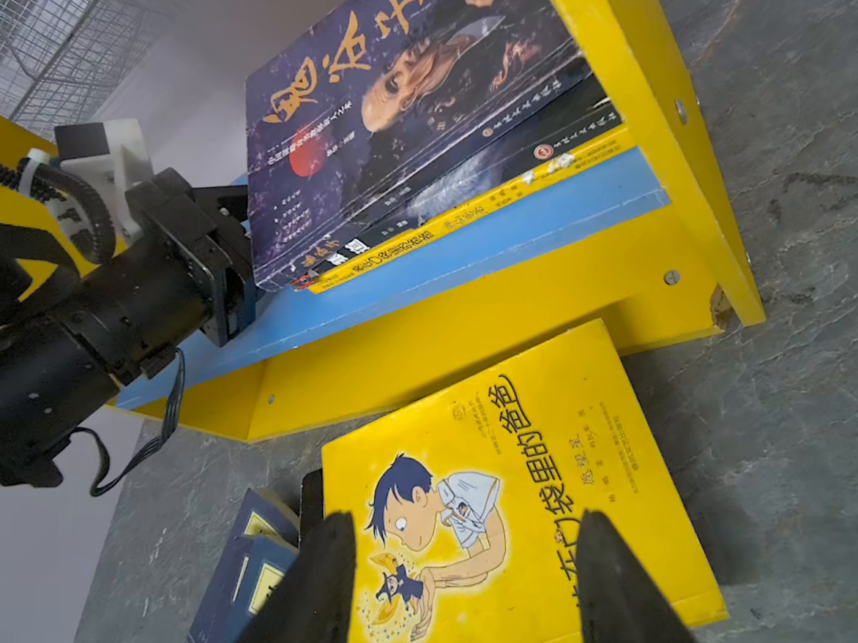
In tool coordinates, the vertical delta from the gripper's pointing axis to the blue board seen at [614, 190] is 0.8 inches up.
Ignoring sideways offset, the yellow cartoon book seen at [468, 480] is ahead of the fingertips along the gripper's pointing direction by 5.6 inches.
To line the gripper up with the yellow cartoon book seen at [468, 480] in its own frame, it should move 0.2 inches right and 5.9 inches down.
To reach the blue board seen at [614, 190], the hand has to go right.
